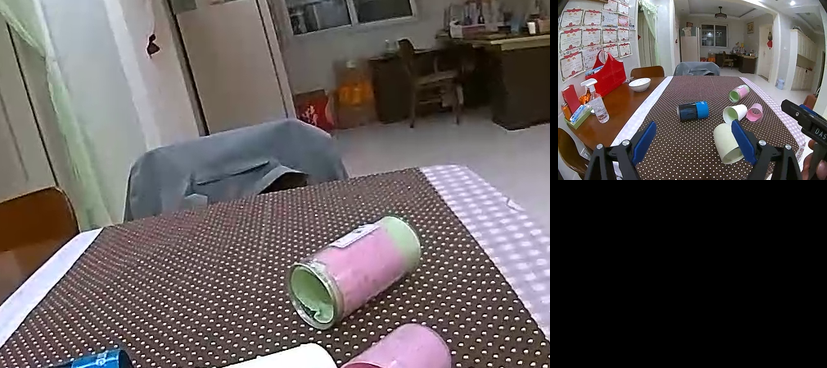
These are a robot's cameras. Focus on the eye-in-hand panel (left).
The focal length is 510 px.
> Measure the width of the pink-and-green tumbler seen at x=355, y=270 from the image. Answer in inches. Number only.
2.5
